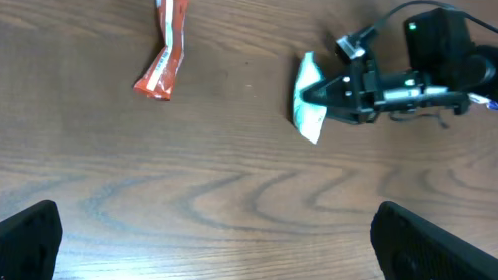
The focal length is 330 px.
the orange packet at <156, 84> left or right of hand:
left
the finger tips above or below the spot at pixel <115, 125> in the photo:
below
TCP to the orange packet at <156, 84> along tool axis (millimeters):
327
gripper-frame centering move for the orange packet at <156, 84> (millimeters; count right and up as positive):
-79, -95
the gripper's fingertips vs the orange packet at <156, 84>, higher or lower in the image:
lower
